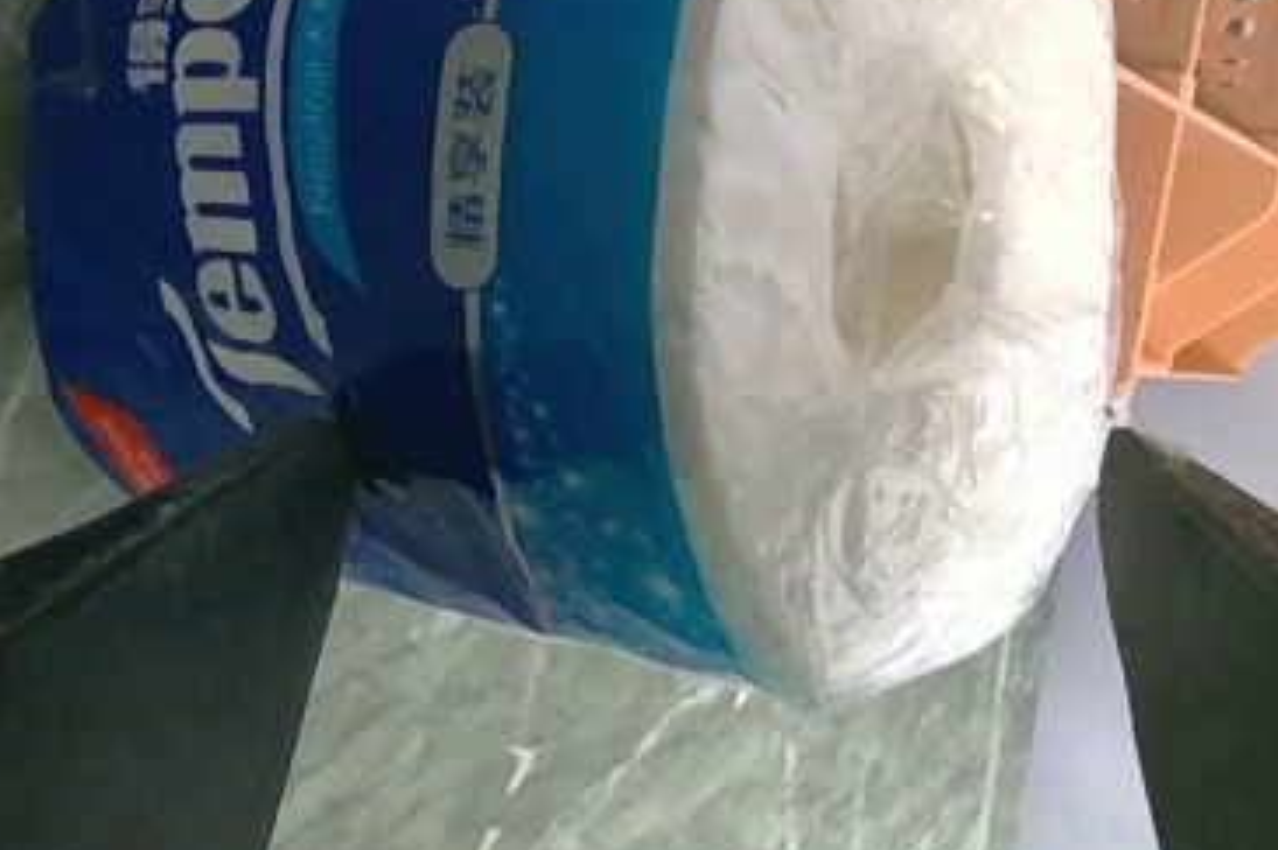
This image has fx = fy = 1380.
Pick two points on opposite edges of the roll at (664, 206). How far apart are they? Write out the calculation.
Real size ≈ 13.7 cm
Edge pixels: (29, 206), (1115, 206)
Size in pixels = 1115 - 29 = 1086 px
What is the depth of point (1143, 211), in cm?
27.7
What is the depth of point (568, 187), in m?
0.130
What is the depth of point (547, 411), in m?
0.131
